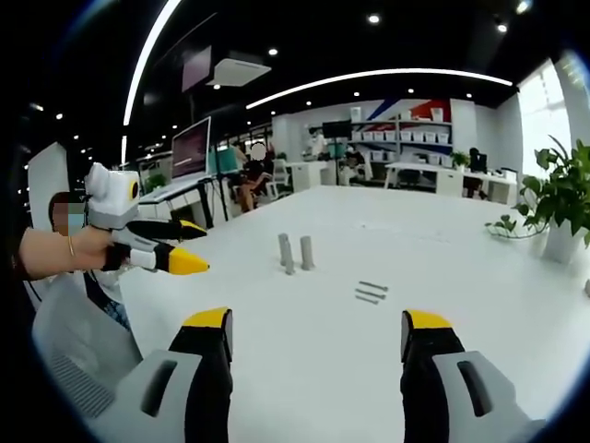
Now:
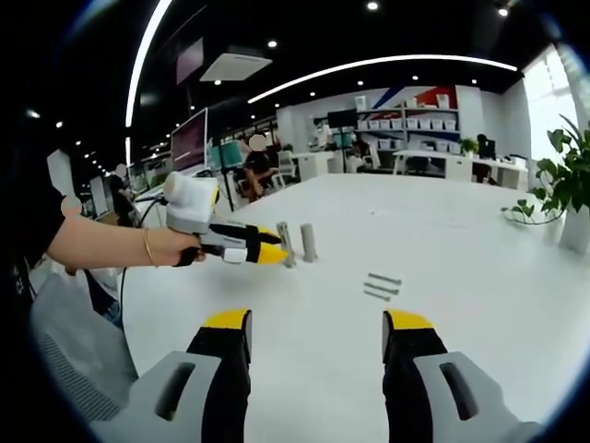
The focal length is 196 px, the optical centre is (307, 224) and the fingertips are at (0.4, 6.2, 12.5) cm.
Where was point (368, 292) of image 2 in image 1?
[359, 297]
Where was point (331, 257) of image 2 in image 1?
[327, 266]
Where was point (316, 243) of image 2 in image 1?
[313, 253]
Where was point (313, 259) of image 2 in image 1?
[311, 268]
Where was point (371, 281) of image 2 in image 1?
[361, 288]
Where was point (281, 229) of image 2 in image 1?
[283, 240]
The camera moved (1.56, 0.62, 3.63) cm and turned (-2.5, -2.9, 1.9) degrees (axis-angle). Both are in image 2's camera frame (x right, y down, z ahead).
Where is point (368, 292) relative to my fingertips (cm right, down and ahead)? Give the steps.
Same point in image 1: (359, 297)
Lens distortion: small
Without the rotation = (359, 297) rotated by (2.5, 2.9, -1.9) degrees = (371, 287)
Parallax in y = 287 − 292 = -5 px, too small to triangulate
Depth by eye ≈ 24.3 cm
Right of the camera ≈ 8.1 cm
Down from the camera ≈ 9.1 cm
From the fingertips = (right, down, depth) − fingertips = (8.1, 9.1, 24.3) − (0.4, 6.2, 12.5) = (7.7, 2.9, 11.8) cm
Would closing now pinch that exact spot? no
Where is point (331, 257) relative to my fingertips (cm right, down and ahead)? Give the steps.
Same point in image 1: (327, 266)
Lens distortion: small
Without the rotation = (327, 266) rotated by (2.5, 2.9, -1.9) degrees = (338, 257)
Parallax in x = 338 − 331 = 7 px, too small to triangulate
Depth by eye ≈ 33.5 cm
Right of the camera ≈ 4.1 cm
Down from the camera ≈ 5.8 cm
From the fingertips = (right, down, depth) − fingertips = (4.1, 5.8, 33.5) − (0.4, 6.2, 12.5) = (3.7, -0.4, 21.0) cm
Would closing now pinch that exact spot? no
